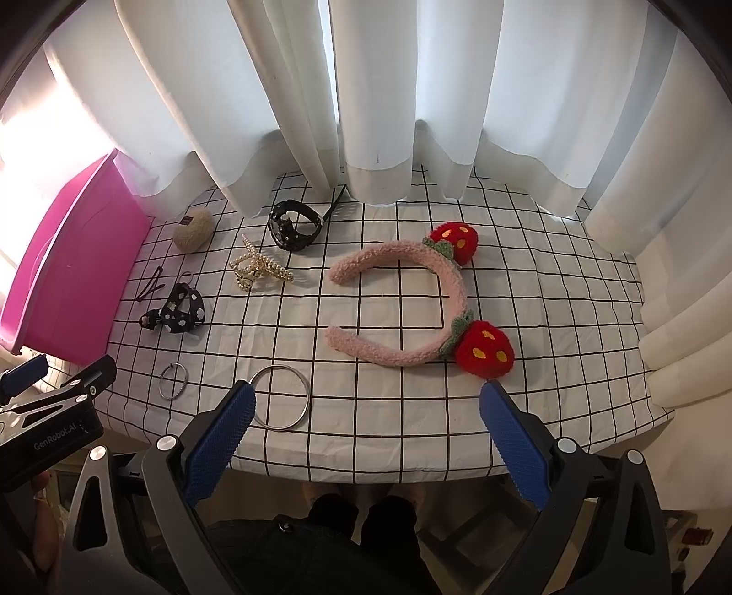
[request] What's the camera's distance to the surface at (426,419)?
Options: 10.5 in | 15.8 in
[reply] 10.5 in
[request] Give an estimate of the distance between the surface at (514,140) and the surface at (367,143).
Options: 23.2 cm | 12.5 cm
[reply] 23.2 cm
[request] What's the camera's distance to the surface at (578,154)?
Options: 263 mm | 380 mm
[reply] 263 mm
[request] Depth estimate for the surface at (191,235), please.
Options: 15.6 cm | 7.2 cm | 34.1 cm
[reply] 34.1 cm
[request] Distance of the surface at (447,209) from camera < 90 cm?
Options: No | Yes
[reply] Yes
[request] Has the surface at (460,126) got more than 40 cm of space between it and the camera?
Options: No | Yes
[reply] No
